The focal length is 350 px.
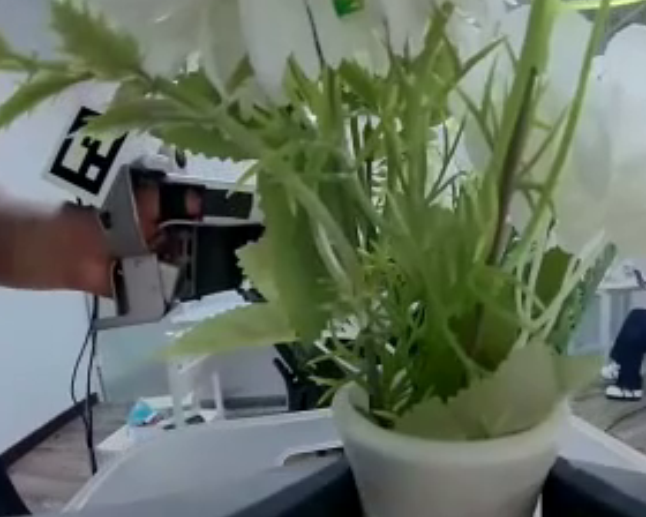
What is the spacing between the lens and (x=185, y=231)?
0.281 meters

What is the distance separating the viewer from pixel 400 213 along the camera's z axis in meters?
0.071

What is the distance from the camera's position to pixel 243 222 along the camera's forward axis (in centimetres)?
28.1

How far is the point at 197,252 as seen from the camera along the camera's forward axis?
0.954ft
